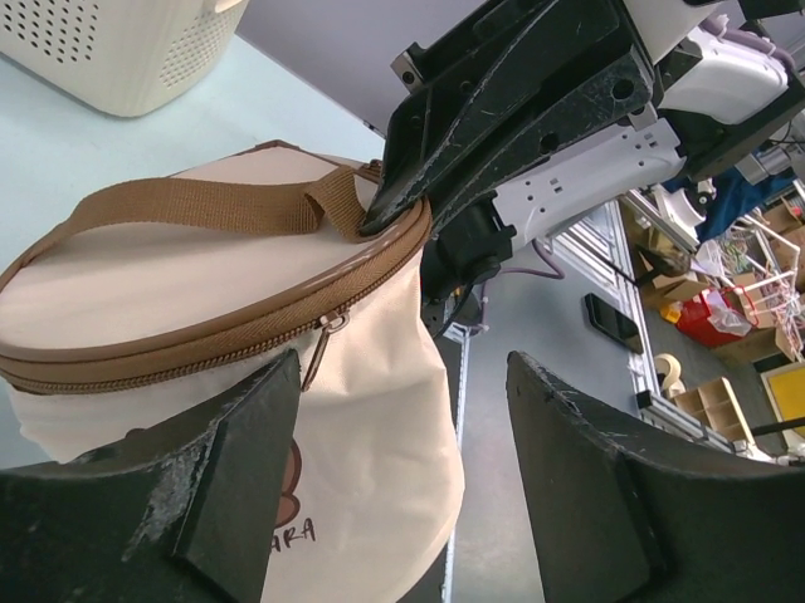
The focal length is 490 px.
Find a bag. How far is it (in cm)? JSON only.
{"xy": [169, 288], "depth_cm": 17.0}
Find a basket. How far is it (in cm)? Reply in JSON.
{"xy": [123, 55], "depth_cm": 41.9}
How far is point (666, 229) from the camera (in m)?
1.34
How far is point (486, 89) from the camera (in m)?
0.18
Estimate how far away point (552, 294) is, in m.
0.82
